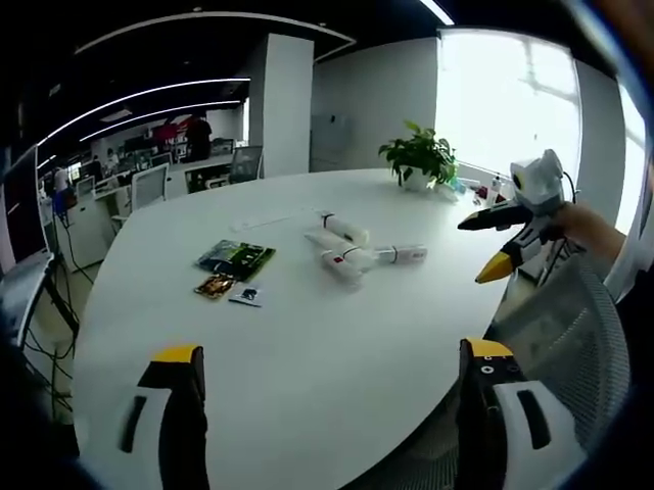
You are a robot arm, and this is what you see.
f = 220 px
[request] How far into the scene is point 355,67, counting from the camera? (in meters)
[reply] I'd estimate 2.549 m.
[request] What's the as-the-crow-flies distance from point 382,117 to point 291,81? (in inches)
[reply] Best guess: 54.4 in.
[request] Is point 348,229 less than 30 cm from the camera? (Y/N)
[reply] N
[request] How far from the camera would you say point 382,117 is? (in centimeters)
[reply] Maybe 256.4 cm.
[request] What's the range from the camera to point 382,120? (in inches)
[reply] 101.5 in.
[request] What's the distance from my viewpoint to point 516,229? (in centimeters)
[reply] The depth is 70.5 cm.
